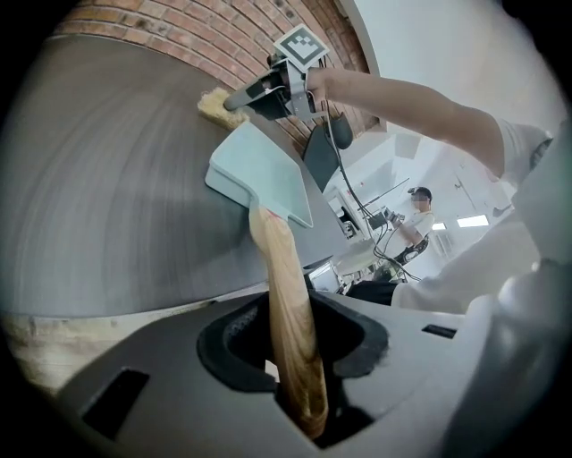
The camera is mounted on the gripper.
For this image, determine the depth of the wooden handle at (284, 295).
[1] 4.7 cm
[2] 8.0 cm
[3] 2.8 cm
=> 2
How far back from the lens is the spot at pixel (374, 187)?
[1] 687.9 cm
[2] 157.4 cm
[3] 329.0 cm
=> 2
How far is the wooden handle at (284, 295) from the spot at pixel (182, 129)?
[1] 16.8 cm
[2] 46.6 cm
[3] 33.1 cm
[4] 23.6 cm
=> 4
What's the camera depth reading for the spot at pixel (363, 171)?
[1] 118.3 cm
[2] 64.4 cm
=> 1
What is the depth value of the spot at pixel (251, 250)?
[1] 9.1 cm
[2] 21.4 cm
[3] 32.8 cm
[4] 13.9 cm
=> 4
